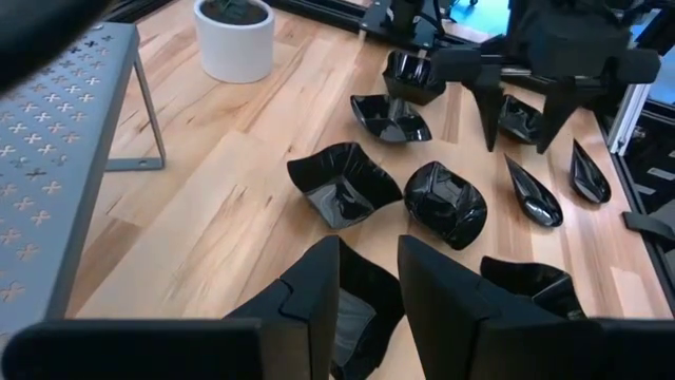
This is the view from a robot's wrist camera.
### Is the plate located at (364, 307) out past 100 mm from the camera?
yes

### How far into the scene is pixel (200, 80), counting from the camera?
435 mm

